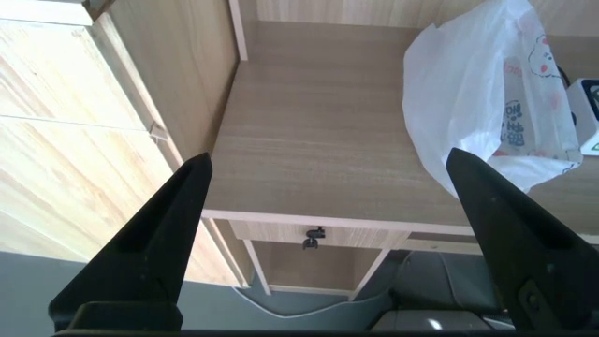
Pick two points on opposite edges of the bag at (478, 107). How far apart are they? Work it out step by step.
Actual span ~ 24.5 cm
Opposite edges: (410, 136), (561, 73)
Span in pixels = sqrt((561 - 410)**2 + (136 - 73)**2) = 164 px
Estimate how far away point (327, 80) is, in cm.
58.4
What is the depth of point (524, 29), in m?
0.50
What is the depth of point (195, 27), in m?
0.42
